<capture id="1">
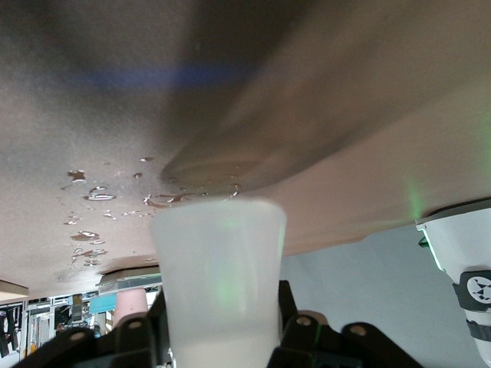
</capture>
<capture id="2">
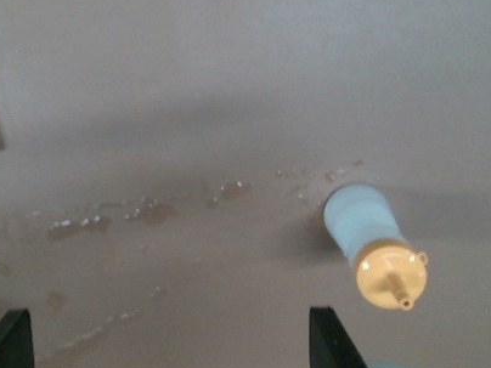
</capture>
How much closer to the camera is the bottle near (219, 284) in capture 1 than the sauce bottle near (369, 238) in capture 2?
27.7 cm

